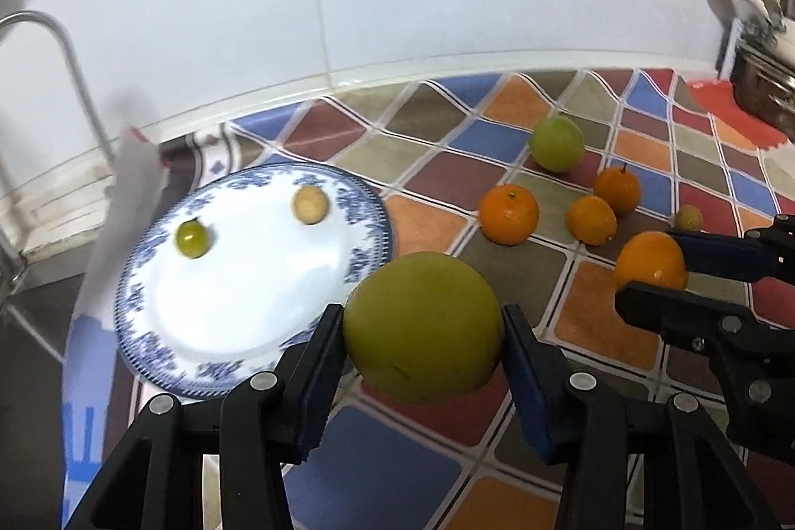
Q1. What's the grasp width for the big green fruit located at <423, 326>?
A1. 4.9 centimeters

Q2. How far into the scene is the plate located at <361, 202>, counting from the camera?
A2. 26.6 centimeters

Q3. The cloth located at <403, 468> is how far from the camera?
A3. 14.0 centimeters

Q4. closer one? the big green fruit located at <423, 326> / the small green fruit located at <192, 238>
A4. the big green fruit

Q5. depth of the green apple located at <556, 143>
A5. 28.4 centimeters

